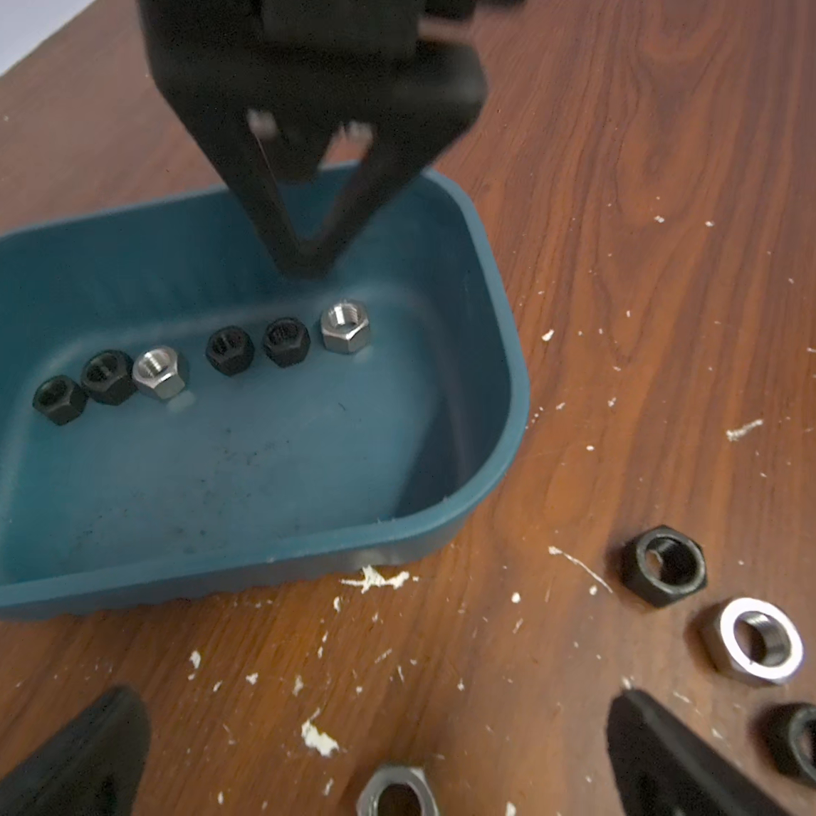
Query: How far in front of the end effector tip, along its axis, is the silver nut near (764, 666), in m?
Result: approx. 0.047 metres
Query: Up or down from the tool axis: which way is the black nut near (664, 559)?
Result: down
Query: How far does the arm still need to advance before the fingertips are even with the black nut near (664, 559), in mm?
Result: approx. 78 millimetres
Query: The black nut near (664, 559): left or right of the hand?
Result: right
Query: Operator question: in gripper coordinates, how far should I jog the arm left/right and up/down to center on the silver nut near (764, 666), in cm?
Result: right: 13.2 centimetres, down: 5.1 centimetres
